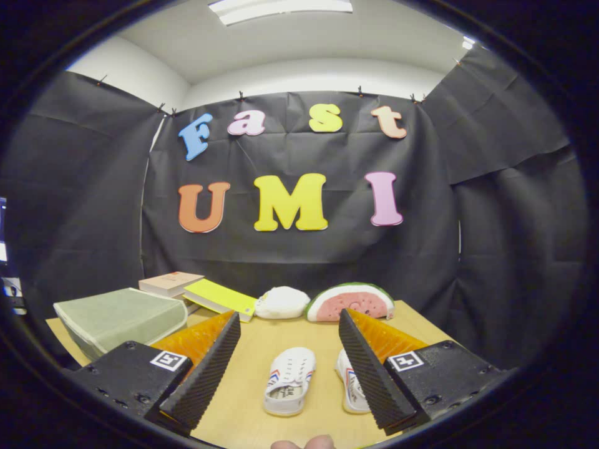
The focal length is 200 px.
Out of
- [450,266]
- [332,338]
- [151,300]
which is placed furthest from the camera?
[450,266]

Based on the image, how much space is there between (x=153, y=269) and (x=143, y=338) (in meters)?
0.978

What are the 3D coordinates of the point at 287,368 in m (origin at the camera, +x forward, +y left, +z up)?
(0.284, 0.019, -0.314)

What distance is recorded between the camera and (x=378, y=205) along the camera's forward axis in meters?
0.939

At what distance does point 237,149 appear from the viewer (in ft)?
3.450

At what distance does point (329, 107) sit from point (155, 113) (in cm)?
133.0

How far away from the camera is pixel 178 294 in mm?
576

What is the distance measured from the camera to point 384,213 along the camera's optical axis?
931mm

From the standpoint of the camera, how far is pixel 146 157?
1.027m

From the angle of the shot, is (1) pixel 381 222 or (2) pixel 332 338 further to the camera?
(1) pixel 381 222

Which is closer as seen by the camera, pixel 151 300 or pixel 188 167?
pixel 151 300

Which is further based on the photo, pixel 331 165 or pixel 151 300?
pixel 331 165

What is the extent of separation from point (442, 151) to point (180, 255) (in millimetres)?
1668

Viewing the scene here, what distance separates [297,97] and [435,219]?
118.1 centimetres

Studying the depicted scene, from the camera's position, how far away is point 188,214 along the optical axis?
1009 millimetres

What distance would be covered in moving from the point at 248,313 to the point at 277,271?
0.369 meters

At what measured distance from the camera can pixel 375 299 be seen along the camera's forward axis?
1.877 ft

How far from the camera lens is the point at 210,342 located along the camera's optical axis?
90 millimetres

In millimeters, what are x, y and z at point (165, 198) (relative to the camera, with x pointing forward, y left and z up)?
(1022, 813, 187)

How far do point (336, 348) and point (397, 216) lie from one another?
0.765 metres

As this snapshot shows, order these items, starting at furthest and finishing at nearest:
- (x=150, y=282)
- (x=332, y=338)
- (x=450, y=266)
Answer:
(x=450, y=266)
(x=150, y=282)
(x=332, y=338)

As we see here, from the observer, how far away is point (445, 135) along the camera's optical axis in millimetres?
815

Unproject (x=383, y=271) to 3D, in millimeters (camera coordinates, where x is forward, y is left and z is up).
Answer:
(904, -414, -262)
